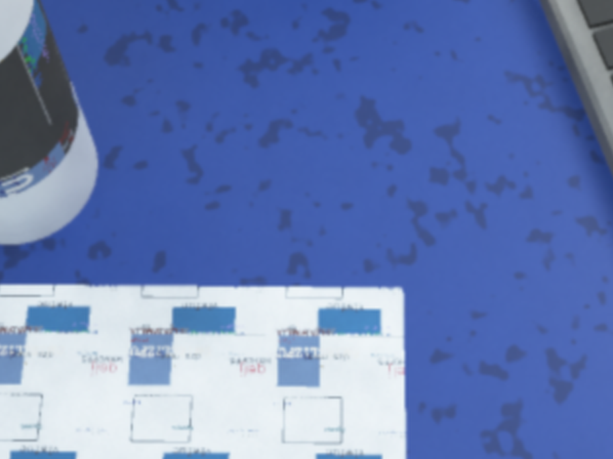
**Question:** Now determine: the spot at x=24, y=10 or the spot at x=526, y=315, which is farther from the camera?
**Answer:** The spot at x=526, y=315.

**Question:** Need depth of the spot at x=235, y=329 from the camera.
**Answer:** 0.456 m.

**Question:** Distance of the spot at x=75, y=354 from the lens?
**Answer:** 0.454 m.

